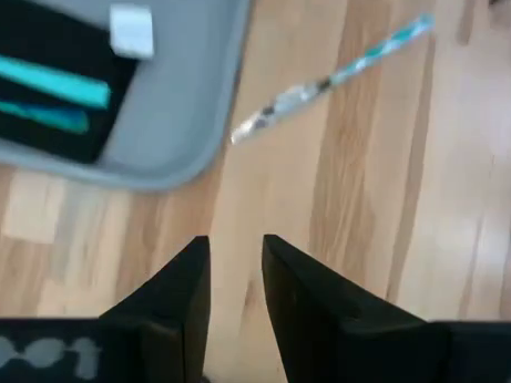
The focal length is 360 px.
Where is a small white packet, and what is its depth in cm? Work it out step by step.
Location: (130, 32)
Opposite edges: (110, 31), (152, 31)
Size in the image = 152 - 110 = 42 px
Actual size: about 3.6 cm
Distance from the camera = focal length * actual size / size in the image = 360 * 3.6 / 42 = 30.9 cm
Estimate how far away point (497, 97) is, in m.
0.365
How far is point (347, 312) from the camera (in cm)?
6.2
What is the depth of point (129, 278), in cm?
30.9
